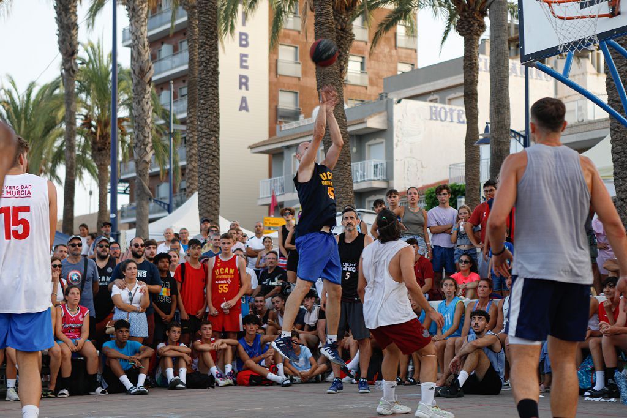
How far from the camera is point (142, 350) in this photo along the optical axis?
39.5 feet

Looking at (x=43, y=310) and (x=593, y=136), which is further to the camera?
(x=593, y=136)

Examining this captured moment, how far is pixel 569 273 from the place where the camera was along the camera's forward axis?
16.4 ft

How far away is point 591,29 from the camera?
9.99 m

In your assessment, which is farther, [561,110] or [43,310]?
[43,310]

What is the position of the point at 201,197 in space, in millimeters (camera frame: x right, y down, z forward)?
(-2874, -283, 20688)

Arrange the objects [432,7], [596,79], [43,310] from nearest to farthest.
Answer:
1. [43,310]
2. [432,7]
3. [596,79]

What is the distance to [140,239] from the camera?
42.1 feet

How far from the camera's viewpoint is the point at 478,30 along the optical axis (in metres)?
23.6

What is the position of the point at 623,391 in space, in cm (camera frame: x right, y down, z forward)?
(361, 213, 939)

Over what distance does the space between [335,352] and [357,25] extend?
50296mm

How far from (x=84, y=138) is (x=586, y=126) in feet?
77.4

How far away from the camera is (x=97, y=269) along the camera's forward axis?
42.3 ft

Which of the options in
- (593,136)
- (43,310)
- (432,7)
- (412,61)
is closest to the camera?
(43,310)

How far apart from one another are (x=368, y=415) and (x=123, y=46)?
5373cm

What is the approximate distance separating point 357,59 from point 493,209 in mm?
53095

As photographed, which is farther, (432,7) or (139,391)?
(432,7)

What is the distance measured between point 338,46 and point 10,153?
69.0 feet

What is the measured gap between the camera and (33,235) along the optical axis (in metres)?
6.30

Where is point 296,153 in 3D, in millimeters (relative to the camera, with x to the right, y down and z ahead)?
(-189, -625, 9023)

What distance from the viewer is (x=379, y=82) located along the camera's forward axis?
57812 millimetres

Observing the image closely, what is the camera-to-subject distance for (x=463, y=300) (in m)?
11.9

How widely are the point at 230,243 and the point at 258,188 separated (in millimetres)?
40550
